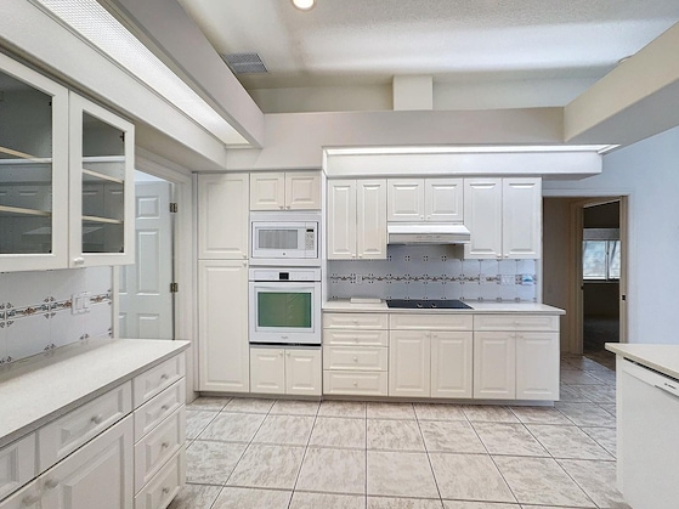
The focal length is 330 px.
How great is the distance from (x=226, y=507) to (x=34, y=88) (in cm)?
223

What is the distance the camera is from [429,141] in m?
2.79

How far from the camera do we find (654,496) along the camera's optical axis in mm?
1572

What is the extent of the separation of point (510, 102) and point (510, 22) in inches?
41.5

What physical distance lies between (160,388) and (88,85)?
4.89ft

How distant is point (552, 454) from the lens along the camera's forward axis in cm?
232

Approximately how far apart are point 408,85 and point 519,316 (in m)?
2.38

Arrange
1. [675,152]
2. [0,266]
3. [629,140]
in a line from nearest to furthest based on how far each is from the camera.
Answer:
[0,266] → [629,140] → [675,152]

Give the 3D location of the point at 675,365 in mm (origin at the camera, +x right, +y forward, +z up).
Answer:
(1551, 1504, -508)

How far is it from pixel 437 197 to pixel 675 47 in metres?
1.86

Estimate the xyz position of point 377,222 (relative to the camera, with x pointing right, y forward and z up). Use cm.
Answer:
(39, 335, 33)

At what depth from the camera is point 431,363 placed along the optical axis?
3.06 metres

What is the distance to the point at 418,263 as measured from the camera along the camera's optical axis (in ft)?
12.0

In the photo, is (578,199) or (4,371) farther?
(578,199)

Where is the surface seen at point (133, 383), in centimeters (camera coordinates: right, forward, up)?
(-93, 149, -58)

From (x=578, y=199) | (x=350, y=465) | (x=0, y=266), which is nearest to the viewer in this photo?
(x=0, y=266)

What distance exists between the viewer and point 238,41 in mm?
2566

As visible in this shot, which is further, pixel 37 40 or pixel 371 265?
pixel 371 265

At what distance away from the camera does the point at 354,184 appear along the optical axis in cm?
337

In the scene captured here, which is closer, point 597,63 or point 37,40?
point 37,40

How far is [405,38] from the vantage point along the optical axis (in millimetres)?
2498

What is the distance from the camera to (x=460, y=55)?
2.74 meters

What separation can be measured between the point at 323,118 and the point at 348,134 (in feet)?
0.86
